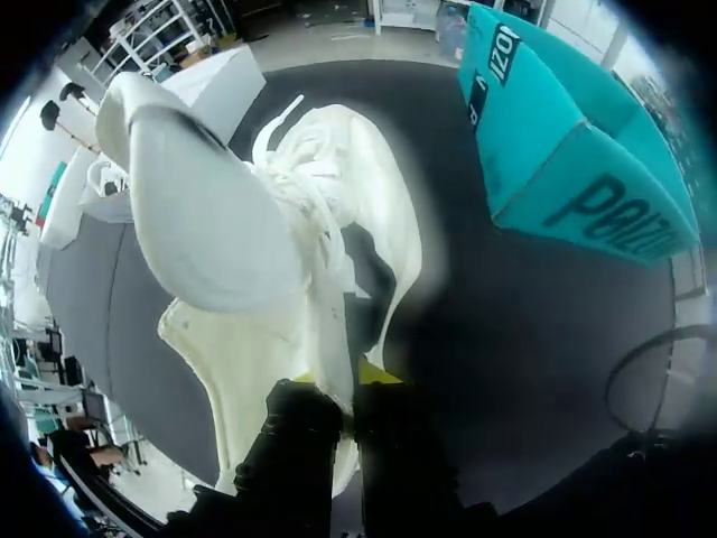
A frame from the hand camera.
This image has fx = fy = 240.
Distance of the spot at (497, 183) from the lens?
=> 18.4 centimeters
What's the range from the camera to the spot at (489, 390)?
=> 17.7 centimeters
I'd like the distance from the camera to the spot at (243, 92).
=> 26.4 centimeters
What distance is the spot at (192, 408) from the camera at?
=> 20.7 centimeters
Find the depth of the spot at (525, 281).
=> 19.3 centimeters
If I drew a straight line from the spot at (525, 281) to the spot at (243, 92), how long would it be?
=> 45.8 centimeters
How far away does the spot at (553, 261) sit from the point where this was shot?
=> 19.2 centimeters
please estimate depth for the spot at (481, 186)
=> 22.0 centimeters
